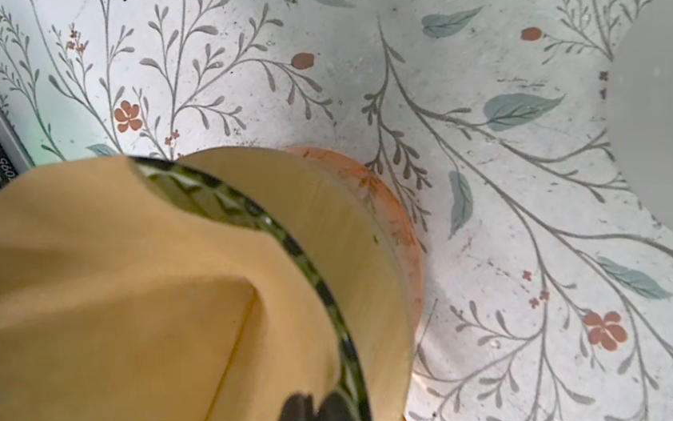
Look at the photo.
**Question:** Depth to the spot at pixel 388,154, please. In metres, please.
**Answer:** 0.241 metres

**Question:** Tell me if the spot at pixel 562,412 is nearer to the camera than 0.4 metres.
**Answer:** yes

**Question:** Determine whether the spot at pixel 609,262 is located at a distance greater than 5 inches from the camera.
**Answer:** yes

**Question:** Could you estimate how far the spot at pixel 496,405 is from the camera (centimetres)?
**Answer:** 24.3 centimetres

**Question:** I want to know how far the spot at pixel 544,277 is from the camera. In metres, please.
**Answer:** 0.232 metres

